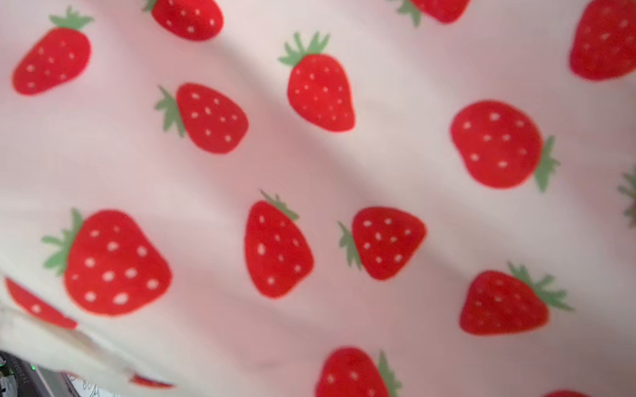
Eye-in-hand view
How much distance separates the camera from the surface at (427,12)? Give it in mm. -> 132
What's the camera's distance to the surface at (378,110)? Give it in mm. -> 130
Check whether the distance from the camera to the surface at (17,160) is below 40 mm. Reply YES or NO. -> NO
